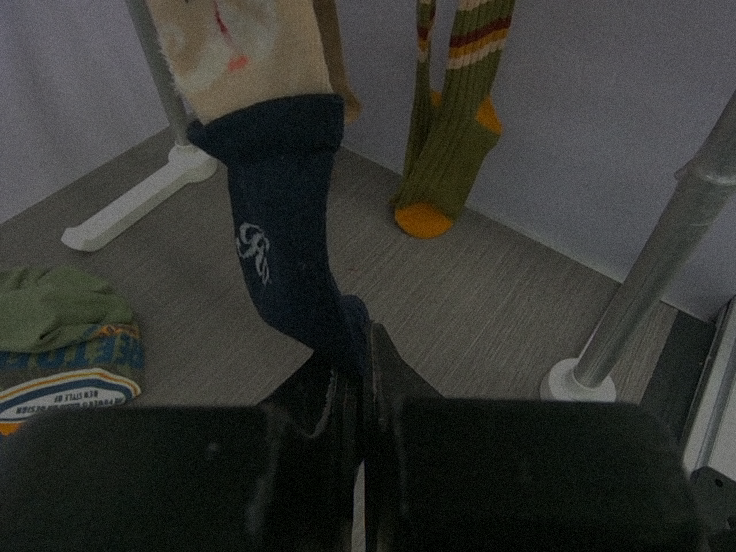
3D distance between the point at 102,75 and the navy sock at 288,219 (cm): 62
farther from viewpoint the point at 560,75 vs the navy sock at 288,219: point at 560,75
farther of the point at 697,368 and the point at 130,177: point at 130,177
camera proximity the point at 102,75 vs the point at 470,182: point at 470,182
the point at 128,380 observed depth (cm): 40
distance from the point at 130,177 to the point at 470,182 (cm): 45
